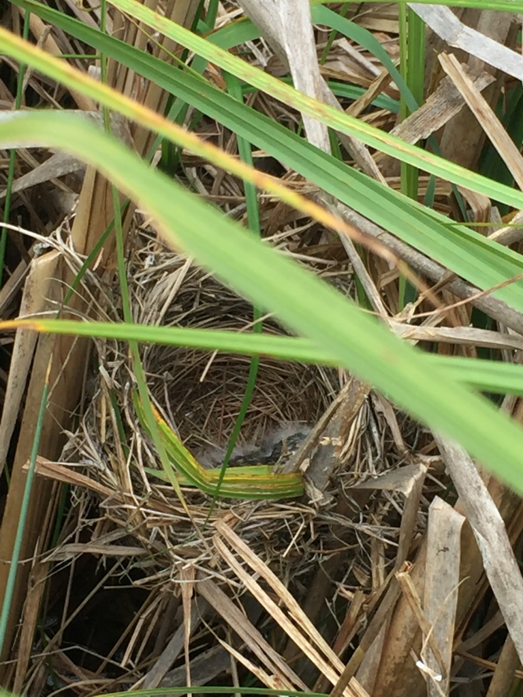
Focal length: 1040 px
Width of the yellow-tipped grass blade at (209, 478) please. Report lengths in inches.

That'd be about 0.3 in.

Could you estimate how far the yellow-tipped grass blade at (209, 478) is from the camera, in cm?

It's about 30.3 cm away.

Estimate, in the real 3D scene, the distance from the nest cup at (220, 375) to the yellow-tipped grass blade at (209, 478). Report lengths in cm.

~12.6 cm

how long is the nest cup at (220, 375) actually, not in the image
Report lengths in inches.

I'd say 3.5 in.

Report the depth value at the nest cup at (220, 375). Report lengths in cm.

Roughly 42.6 cm.

